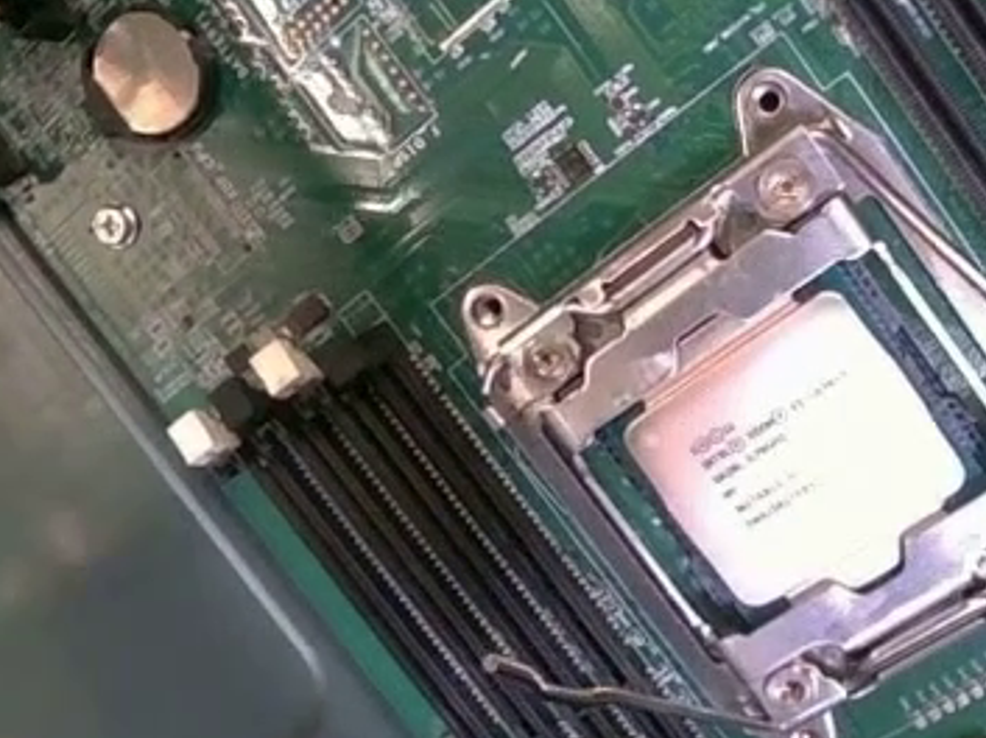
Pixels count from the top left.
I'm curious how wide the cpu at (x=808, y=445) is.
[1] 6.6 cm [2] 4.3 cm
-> 2
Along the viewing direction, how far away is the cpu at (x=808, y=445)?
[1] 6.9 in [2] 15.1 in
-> 1
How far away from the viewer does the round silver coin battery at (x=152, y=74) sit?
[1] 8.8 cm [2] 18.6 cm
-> 2
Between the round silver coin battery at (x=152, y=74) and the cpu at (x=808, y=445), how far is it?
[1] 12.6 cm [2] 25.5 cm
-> 1
